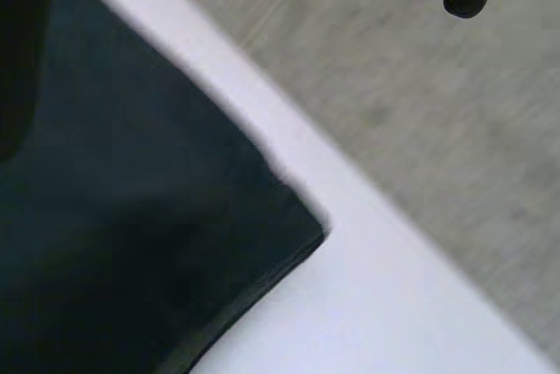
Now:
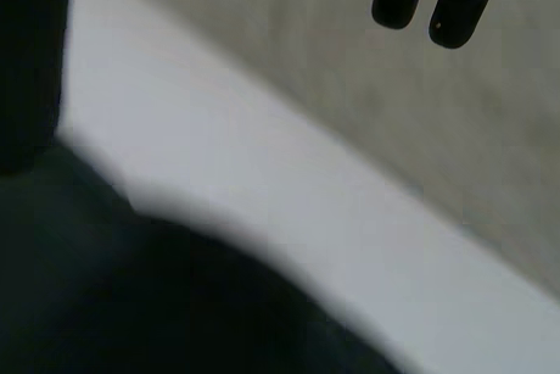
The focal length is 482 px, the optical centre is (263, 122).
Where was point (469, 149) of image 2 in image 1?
[469, 181]
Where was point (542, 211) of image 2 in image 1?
[535, 258]
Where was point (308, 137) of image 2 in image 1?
[306, 142]
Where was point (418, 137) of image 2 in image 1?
[419, 160]
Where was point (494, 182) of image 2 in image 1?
[490, 219]
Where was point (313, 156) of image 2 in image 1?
[307, 164]
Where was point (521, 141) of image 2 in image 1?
[525, 183]
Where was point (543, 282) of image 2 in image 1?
[524, 330]
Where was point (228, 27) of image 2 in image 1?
[243, 17]
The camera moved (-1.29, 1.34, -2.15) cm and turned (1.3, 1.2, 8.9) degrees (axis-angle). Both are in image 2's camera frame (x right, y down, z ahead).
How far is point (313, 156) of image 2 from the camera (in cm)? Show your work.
Same point in image 1: (307, 164)
Lens distortion: small
With the camera's turn undone = (307, 164) rotated by (-1.3, -1.2, -8.9) degrees = (304, 168)
Disparity in y = 168 - 156 = 12 px
Pixels from centre = 168 - 122 = 46 px
Depth = (focal length × move down - pixels from centre × move ahead) / disparity = (482 × 1.34 - 46 × (-2.15)) / 12 = (645.88 - (-98.9)) / 12 = 744.78 / 12 = 62.1 cm
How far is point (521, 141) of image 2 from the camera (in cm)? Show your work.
Same point in image 1: (525, 183)
Lens distortion: small
With the camera's turn undone = (525, 183) rotated by (-1.3, -1.2, -8.9) degrees = (520, 153)
Disparity in y = 153 - 141 = 12 px
Pixels from centre = 153 - 122 = 31 px
Depth = (focal length × move down - pixels from centre × move ahead) / disparity = (482 × 1.34 - 31 × (-2.15)) / 12 = (645.88 - (-66.65)) / 12 = 712.53 / 12 = 59.4 cm
